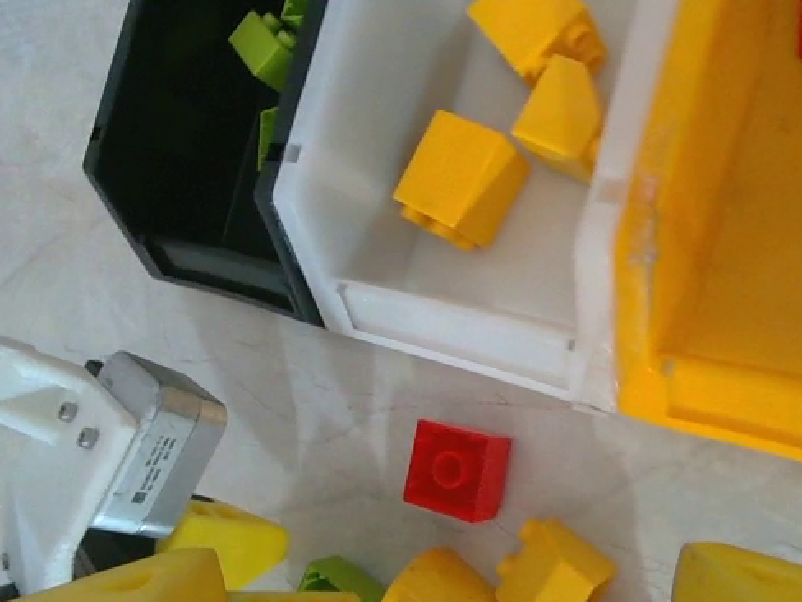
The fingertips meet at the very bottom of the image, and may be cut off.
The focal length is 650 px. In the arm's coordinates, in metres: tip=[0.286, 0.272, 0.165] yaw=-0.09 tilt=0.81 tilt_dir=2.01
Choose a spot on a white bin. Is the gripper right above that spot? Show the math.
White bin: at (416, 61)
Spot straight below the gripper: (649, 518)
Gap right in the picture ~ -0.067 m
Gap up in the picture ~ 0.174 m
Picture right, in the arm's axes = (cos(yaw), sin(yaw)) = (cos(-0.09), sin(-0.09)) = (0.996, -0.090)
Picture up, in the arm's axes = (-sin(yaw), cos(yaw)) = (0.090, 0.996)
Move = gap right * picture right + gap up * picture up = -0.067 * (0.996, -0.090) + 0.174 * (0.090, 0.996) = (-0.051, 0.179) m
Target = tip + move = (0.286, 0.272) + (-0.051, 0.179) = (0.235, 0.451) m
Length of the move = sqrt((-0.051)**2 + 0.179**2) = 0.186 m
Lined up (within 0.02 m)? 0.186 >= 0.02, so no
